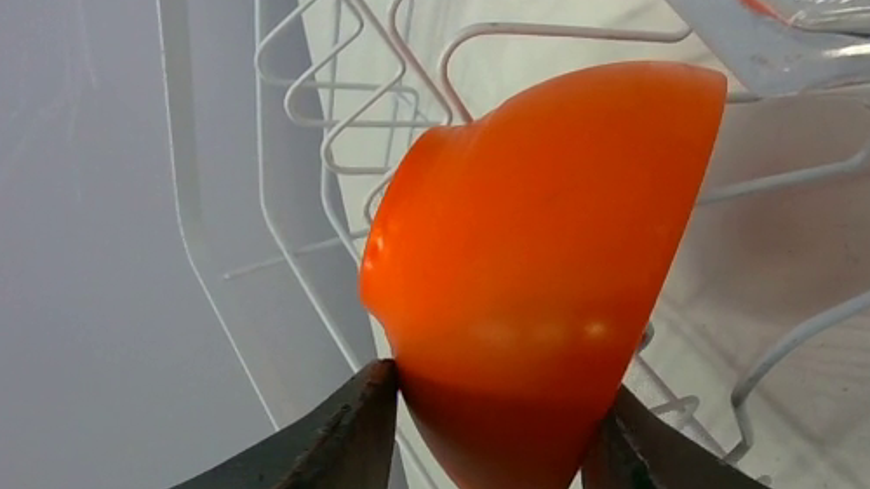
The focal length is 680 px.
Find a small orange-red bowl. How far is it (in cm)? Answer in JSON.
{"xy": [538, 277], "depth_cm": 11.7}
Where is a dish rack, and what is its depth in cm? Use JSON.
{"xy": [326, 70], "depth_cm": 41.6}
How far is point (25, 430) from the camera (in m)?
0.381
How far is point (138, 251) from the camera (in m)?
0.411
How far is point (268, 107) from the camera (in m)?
0.453
